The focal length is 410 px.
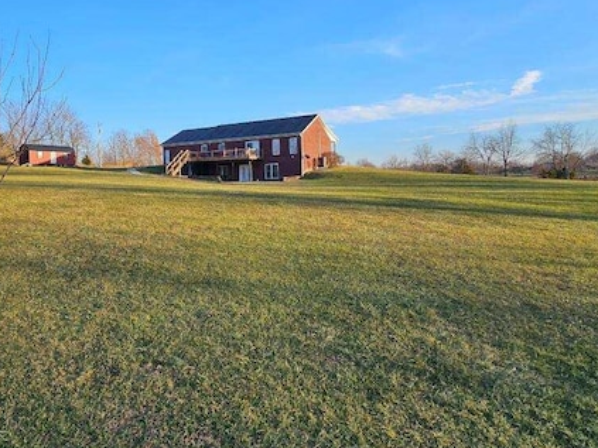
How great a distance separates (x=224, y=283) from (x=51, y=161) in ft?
161

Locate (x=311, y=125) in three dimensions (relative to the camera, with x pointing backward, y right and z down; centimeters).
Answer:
(-3585, 97, -872)

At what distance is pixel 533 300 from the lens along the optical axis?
18.4ft

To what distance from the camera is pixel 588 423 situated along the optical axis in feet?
10.6

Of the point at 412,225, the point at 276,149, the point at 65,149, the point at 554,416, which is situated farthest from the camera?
the point at 65,149

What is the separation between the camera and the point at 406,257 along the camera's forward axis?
728 cm

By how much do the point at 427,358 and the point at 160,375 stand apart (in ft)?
7.49

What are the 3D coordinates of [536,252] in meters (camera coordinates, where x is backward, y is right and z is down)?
(-8.17, 4.18, 0.45)

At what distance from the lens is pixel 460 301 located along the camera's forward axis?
5.38 m

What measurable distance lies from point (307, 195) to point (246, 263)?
993cm

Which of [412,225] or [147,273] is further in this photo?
[412,225]

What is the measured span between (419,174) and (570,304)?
3111cm

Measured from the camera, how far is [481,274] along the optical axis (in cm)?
651

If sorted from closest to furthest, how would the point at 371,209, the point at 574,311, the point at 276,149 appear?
the point at 574,311
the point at 371,209
the point at 276,149

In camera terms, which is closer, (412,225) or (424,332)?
(424,332)

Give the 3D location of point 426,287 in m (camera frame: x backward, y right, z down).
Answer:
(-5.81, 1.61, 0.80)

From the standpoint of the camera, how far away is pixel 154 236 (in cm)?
744

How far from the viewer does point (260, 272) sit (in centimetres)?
591

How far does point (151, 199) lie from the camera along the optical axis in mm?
12001

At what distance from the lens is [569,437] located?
120 inches

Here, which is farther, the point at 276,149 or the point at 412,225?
the point at 276,149

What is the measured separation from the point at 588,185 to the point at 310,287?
1105 inches

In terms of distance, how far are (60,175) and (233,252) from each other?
20.3 m
